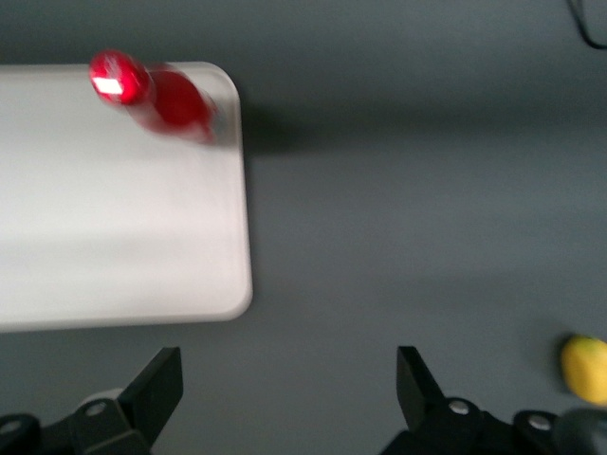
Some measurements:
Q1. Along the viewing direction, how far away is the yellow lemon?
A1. The distance from the camera to the yellow lemon is 40.7 cm.

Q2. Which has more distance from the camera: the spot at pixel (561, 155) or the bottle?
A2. In terms of distance to the camera, between the bottle and the spot at pixel (561, 155) the larger belongs to the spot at pixel (561, 155).

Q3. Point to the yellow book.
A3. I can't answer that: there isn't a yellow book in the photo.

